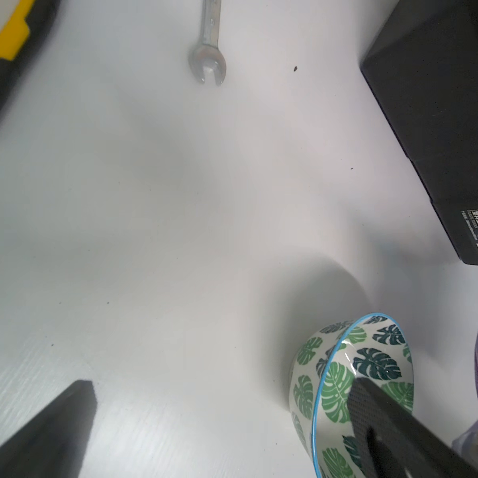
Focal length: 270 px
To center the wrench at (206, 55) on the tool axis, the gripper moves 1 cm left and 11 cm up.
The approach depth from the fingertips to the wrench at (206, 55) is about 16 cm.
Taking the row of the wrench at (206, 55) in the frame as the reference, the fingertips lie below it.
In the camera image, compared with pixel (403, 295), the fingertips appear lower.
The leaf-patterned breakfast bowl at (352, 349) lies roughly 19 cm from the fingertips.
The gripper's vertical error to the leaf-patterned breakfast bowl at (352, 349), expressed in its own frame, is 10 cm down.
